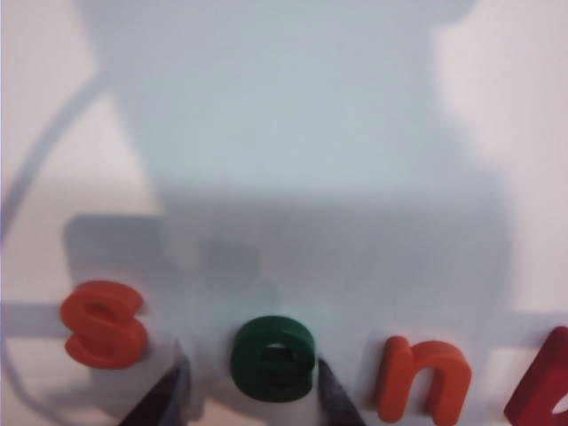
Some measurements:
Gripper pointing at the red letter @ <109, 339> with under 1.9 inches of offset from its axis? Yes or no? yes
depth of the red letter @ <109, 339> 4.1 inches
